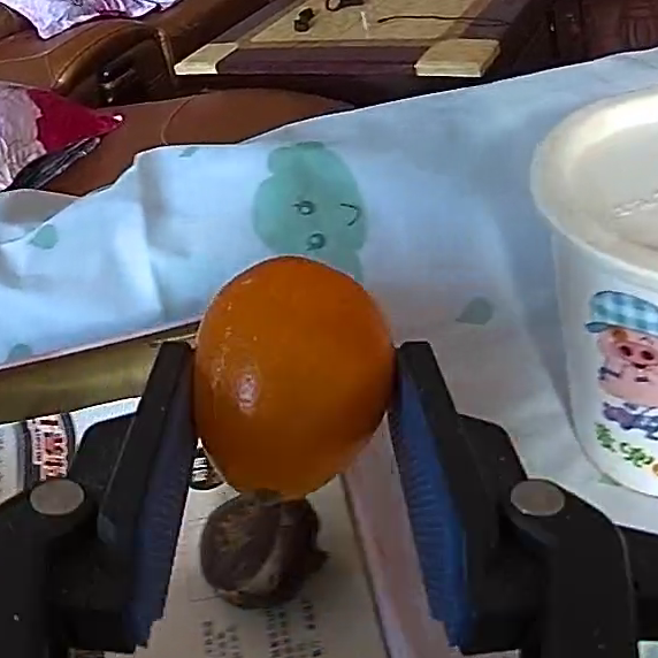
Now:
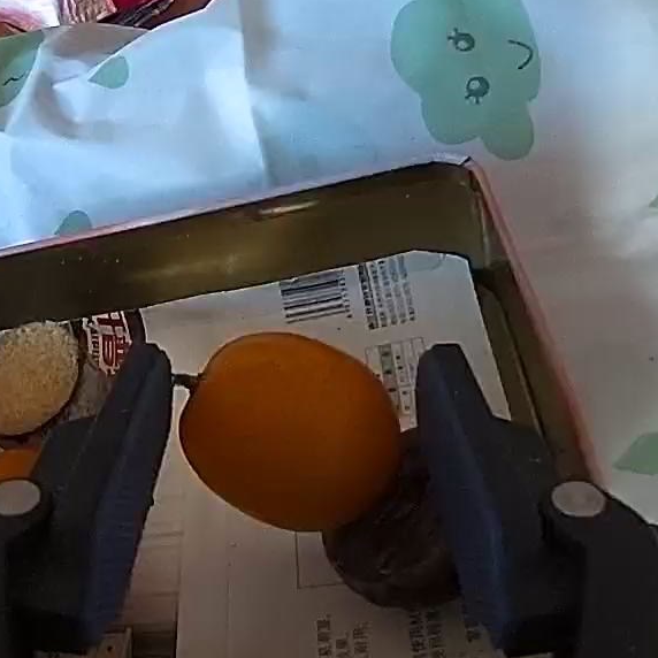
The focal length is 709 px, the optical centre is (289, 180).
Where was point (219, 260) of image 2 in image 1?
[129, 374]
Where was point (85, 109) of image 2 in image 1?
[25, 265]
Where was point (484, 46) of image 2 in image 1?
[322, 210]
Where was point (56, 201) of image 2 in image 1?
[5, 335]
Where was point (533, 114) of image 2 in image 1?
[361, 258]
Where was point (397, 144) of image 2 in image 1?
hidden
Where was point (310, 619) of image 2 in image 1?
[198, 621]
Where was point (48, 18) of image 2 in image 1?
out of view
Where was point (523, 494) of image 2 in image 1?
on the gripper
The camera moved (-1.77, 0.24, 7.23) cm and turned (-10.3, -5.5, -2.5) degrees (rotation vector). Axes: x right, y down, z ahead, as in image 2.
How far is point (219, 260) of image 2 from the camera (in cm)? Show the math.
Match in image 1: (129, 374)
Lens distortion: too large to triangulate
Estimated depth: about 18.9 cm
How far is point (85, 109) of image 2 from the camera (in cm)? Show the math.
Match in image 1: (25, 265)
Lens distortion: too large to triangulate
Estimated depth: about 22.6 cm
